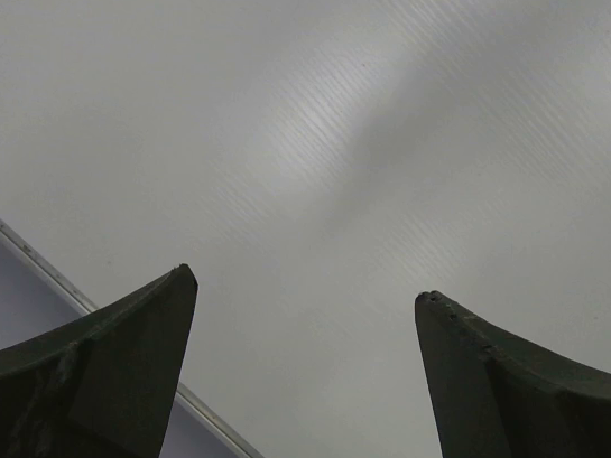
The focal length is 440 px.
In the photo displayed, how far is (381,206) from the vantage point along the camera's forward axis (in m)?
0.320

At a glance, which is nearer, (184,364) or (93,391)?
(93,391)

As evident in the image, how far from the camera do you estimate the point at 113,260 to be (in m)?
0.388

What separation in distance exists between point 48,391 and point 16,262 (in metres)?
0.450

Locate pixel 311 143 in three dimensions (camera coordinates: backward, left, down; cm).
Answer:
(-31.7, -0.4, -6.1)

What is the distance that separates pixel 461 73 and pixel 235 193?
0.591 ft

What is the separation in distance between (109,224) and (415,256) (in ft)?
0.837

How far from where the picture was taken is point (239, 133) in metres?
0.326

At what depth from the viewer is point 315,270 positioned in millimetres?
348

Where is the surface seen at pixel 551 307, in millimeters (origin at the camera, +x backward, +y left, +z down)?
(-317, -183, 58)

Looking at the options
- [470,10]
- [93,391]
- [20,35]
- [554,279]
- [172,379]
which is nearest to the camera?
[93,391]

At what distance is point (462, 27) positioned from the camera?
272mm

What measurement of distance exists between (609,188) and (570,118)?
0.181 ft

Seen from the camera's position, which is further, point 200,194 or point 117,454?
point 200,194

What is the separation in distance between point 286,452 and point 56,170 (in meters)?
0.331

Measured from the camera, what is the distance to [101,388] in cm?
8.6

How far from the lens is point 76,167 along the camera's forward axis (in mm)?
365

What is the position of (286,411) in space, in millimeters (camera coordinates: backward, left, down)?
(-403, 18, 171)

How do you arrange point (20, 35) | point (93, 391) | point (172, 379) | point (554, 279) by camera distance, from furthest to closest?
point (20, 35), point (554, 279), point (172, 379), point (93, 391)

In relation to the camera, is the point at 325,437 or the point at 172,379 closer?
the point at 172,379

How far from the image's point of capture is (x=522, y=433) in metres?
0.075

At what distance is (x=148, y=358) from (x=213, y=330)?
28.8 centimetres

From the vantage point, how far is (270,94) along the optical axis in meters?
0.312
